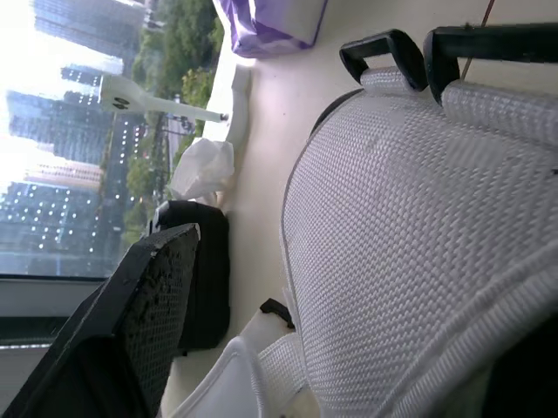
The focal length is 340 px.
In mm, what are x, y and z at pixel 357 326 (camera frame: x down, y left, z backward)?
(27, -18, -79)

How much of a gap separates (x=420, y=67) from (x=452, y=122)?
0.86 inches

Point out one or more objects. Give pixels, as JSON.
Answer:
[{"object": "white mesh strap", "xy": [410, 226]}]

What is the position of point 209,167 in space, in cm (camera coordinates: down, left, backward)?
(-4.5, 7.4, -36.5)

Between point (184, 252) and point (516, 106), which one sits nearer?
point (516, 106)

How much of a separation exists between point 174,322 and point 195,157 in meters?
0.309

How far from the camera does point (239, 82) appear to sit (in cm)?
39.0

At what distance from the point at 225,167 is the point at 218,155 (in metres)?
0.015

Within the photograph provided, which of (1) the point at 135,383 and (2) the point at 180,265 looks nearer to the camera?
(1) the point at 135,383

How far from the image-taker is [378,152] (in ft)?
0.275

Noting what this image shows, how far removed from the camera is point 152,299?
0.221 ft

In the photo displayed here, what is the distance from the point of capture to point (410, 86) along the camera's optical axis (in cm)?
8.9

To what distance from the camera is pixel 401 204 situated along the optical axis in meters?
0.073

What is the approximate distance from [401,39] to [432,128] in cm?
3.0

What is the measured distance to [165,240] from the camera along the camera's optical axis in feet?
0.251

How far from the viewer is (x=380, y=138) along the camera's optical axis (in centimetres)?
8.5

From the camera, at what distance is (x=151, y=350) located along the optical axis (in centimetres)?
6.5
